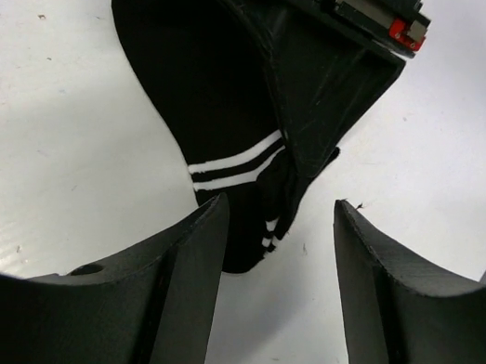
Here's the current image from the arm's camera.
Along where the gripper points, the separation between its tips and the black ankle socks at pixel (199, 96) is 8 centimetres.
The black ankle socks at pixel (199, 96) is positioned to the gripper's left.
